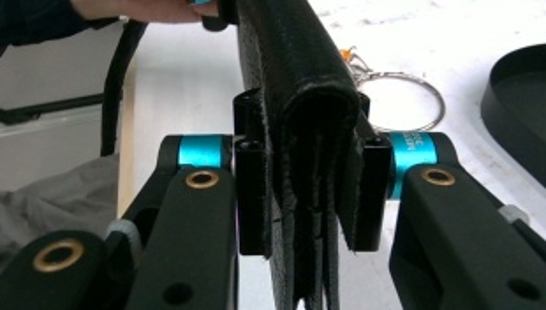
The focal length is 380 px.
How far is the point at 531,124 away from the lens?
1.005 feet

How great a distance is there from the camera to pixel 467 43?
40.4 centimetres

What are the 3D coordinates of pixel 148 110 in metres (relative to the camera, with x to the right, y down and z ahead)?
(-0.119, -0.043, 0.362)

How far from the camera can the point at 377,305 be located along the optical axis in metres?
0.212

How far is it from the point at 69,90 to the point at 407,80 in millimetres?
1629

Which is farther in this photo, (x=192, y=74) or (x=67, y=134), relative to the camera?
(x=67, y=134)

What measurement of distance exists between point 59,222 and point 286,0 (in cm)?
36.0

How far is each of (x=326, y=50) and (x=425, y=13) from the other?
43.8 cm

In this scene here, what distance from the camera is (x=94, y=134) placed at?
56.70 inches

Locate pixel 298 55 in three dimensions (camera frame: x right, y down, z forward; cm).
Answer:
(0.6, -2.4, 9.0)

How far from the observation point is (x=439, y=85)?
35.4 centimetres

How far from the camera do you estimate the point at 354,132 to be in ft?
0.287

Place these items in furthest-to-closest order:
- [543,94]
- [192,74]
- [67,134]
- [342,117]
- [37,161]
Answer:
1. [67,134]
2. [37,161]
3. [192,74]
4. [543,94]
5. [342,117]

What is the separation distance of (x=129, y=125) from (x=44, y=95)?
5.038 feet

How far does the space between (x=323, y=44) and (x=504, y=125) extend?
9.57 inches

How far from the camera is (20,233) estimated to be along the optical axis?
1.210ft

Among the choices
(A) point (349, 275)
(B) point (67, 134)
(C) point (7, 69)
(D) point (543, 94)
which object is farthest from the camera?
(C) point (7, 69)

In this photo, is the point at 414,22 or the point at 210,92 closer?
the point at 210,92

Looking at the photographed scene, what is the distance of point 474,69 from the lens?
368 millimetres

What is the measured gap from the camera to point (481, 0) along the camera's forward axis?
476mm

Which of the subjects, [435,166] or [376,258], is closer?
[435,166]

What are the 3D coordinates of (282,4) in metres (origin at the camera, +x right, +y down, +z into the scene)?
(0.003, -0.045, 0.112)
